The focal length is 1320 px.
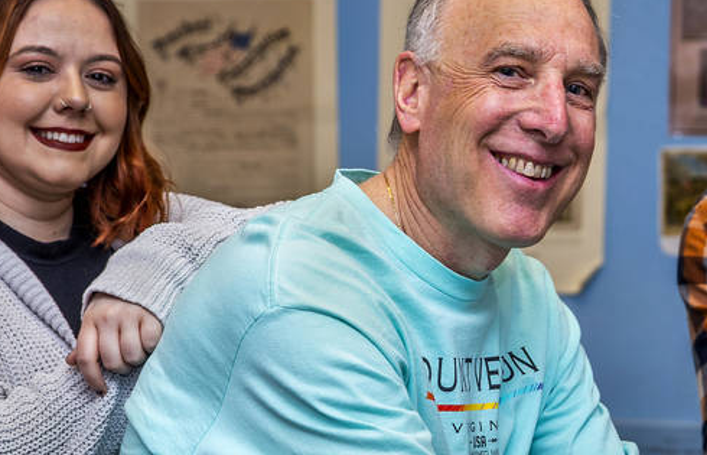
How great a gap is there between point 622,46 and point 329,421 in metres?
1.68

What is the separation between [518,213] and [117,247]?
2.10 ft

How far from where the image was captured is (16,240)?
5.34 feet

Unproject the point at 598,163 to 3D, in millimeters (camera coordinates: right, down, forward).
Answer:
(491, -129, 2631)

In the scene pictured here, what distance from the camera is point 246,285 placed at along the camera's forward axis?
3.83 ft

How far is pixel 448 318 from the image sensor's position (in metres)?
1.25

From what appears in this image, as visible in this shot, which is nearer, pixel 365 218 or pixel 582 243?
pixel 365 218

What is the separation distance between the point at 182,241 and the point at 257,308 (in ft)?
1.37

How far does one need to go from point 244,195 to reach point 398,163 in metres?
1.49

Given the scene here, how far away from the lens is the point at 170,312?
139 centimetres

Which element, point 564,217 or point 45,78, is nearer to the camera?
point 45,78

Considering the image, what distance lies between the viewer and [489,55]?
1.25 m

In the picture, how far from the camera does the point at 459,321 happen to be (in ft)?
4.14

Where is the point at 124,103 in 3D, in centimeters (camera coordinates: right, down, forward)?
(-28, -15, 172)

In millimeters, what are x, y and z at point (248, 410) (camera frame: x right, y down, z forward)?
(-91, 160, 1156)

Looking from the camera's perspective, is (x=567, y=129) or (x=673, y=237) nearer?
(x=567, y=129)

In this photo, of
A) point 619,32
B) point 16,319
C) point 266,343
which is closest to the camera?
point 266,343

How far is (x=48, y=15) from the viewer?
1653mm

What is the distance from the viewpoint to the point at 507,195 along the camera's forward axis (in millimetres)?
1233

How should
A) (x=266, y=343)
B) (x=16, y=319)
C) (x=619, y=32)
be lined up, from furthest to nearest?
(x=619, y=32) → (x=16, y=319) → (x=266, y=343)

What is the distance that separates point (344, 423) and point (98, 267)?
24.8 inches

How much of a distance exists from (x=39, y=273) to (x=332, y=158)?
121 centimetres

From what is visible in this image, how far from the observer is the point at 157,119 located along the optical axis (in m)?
2.82
